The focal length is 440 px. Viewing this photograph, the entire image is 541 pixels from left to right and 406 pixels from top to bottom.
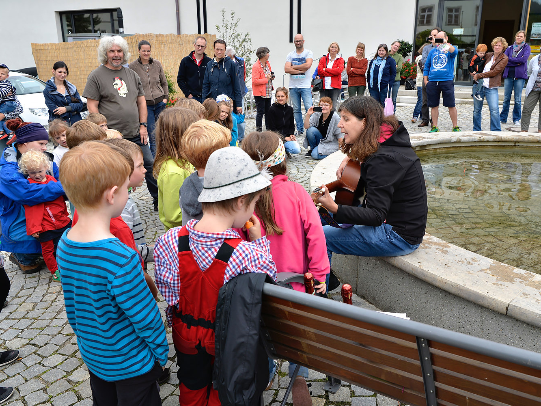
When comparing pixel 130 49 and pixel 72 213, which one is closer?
pixel 72 213

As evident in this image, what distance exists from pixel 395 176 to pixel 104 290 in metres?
1.84

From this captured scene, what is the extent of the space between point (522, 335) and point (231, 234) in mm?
1735

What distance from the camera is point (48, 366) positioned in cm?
290

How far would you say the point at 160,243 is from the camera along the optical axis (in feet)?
6.17

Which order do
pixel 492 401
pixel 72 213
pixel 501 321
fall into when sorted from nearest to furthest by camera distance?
1. pixel 492 401
2. pixel 501 321
3. pixel 72 213

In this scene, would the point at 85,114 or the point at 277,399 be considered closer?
the point at 277,399

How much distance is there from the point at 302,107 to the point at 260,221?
41.0 ft

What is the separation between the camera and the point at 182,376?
2076 mm

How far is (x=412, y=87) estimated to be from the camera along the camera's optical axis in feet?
52.2

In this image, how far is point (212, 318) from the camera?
74.3 inches

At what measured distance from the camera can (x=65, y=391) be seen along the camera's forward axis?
8.65ft

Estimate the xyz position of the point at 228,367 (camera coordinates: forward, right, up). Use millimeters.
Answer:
(1672, -160, -625)

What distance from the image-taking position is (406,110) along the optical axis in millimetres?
12857

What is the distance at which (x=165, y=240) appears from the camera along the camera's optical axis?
6.12 feet

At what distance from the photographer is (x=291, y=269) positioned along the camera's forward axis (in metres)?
2.43

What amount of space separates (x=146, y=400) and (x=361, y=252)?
5.51 ft

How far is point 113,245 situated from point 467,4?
17993 mm

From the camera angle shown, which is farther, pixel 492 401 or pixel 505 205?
pixel 505 205

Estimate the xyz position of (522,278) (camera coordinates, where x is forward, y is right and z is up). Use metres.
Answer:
(2.57, 1.50, -0.45)

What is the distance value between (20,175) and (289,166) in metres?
4.67

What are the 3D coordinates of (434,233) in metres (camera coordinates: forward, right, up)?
(4.03, 1.51, -0.28)

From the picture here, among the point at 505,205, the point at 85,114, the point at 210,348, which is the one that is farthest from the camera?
the point at 85,114
